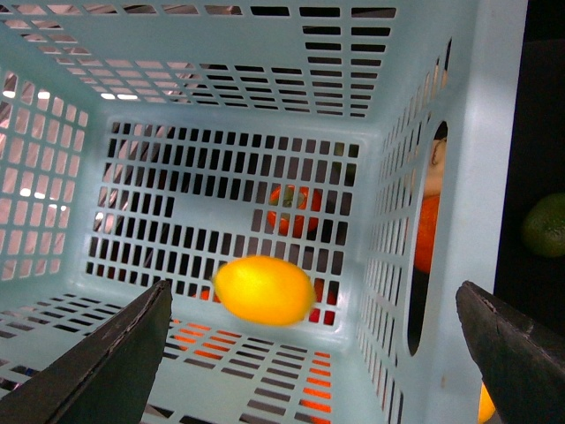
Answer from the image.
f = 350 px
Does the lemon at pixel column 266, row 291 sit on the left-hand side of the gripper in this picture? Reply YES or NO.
YES
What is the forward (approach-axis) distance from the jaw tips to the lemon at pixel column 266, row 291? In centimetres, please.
14.0 cm
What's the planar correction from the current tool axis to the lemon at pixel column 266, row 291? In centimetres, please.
left by 2.2 cm / down by 12.5 cm
